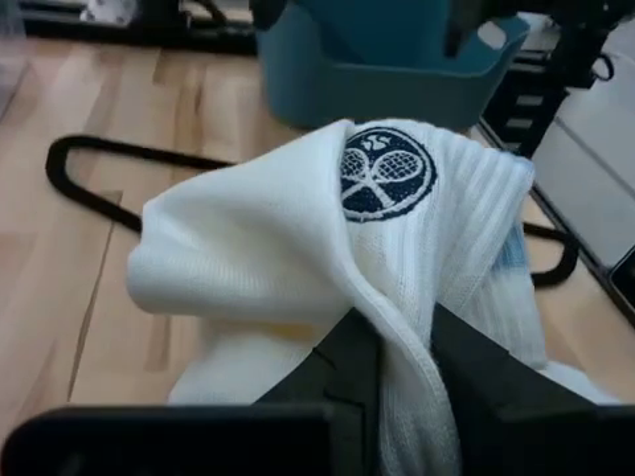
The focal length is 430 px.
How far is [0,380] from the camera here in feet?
0.733

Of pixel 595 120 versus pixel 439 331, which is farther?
pixel 595 120

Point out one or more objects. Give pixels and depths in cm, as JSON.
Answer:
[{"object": "sock", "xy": [393, 324], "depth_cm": 7.8}, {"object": "dark tennis emblem", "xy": [385, 172], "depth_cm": 10.4}]

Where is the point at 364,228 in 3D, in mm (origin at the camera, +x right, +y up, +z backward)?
(11, 2, -96)

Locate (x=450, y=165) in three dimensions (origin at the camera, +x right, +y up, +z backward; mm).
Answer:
(34, 18, -107)

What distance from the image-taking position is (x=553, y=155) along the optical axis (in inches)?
85.71

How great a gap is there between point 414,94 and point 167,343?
0.318 meters

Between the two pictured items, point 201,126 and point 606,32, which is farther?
point 606,32

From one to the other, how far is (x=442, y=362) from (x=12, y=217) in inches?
12.72

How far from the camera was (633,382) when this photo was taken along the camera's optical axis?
25.9 centimetres

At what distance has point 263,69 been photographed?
0.427m

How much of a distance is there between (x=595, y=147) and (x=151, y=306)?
275.1 centimetres

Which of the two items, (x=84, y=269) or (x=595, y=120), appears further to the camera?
(x=595, y=120)

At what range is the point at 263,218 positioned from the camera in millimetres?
108

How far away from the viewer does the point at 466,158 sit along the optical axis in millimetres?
110

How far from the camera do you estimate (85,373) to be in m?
0.230

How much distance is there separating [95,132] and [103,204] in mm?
105

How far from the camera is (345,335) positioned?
0.083 metres
